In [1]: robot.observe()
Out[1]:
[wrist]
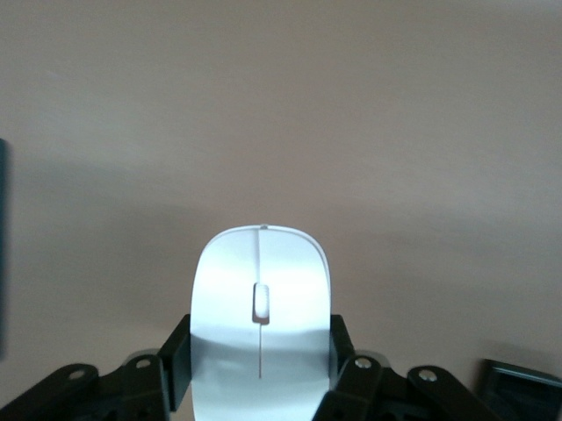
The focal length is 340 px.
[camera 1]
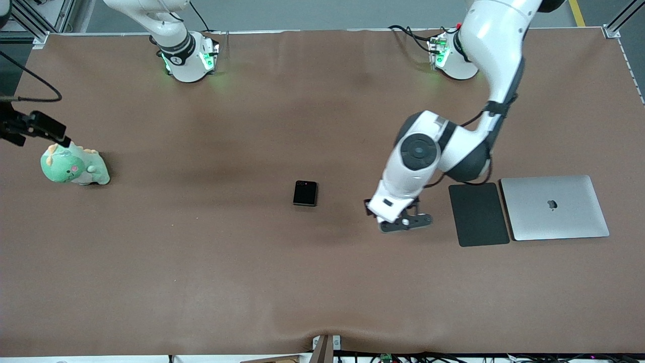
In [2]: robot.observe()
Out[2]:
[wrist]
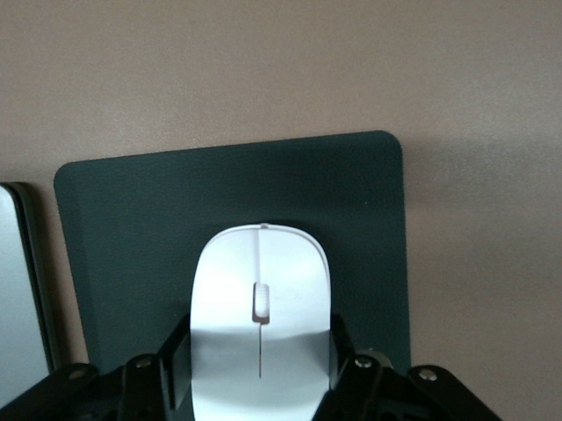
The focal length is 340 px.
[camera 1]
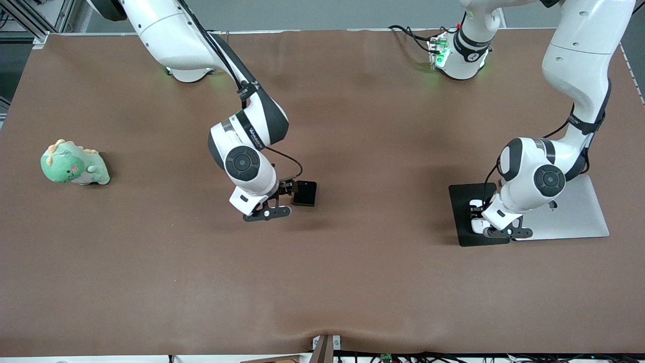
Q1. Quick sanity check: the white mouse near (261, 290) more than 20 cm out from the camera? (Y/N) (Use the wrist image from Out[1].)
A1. N

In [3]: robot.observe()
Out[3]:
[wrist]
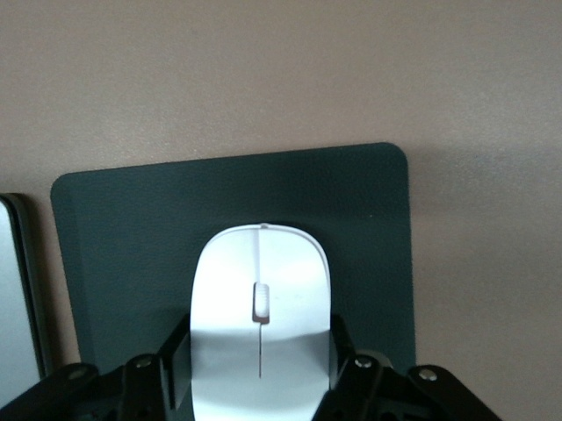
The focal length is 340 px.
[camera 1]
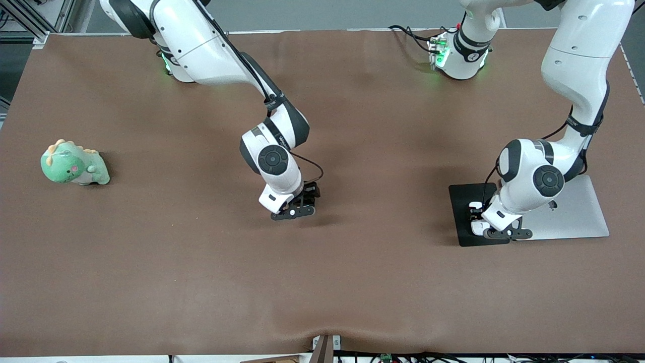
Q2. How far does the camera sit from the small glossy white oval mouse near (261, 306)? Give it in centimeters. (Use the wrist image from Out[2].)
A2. roughly 13.3 cm

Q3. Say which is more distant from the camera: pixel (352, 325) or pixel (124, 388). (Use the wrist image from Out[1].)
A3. pixel (352, 325)

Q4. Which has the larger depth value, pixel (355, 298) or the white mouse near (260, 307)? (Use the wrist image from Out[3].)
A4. pixel (355, 298)

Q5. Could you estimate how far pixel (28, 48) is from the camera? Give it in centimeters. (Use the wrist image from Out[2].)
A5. roughly 15.0 cm

